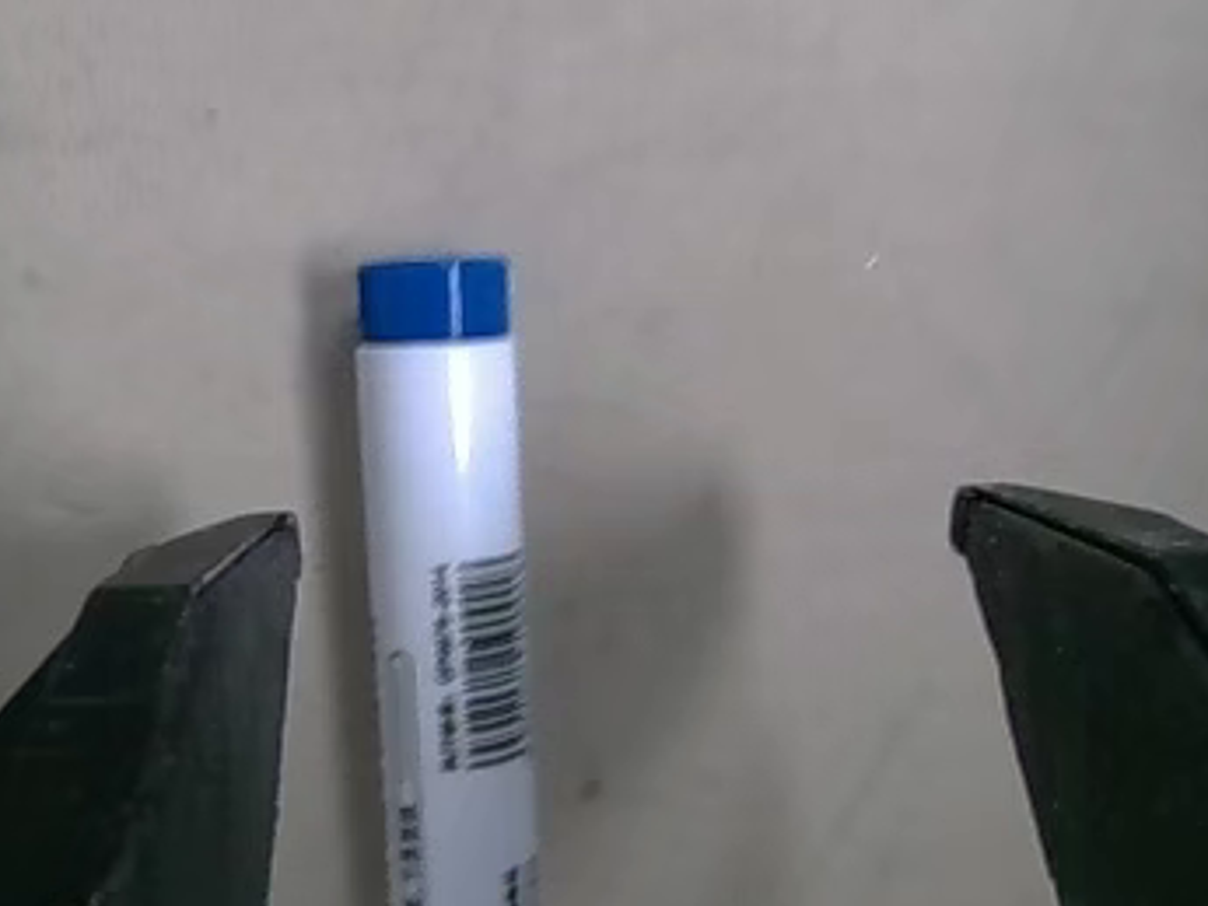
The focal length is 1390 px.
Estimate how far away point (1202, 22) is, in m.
0.14
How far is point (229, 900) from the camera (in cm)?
8.0
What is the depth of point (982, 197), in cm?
13.8
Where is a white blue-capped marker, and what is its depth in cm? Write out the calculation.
Position in the image: (446, 669)
Edge pixels: (380, 714), (527, 708)
Size in the image = √((527 - 380)² + (714 - 708)²) = 147 px
Actual size ≈ 1.3 cm
Depth = focal length × actual size / size in the image = 1390 × 1.3 / 147 = 12.3 cm
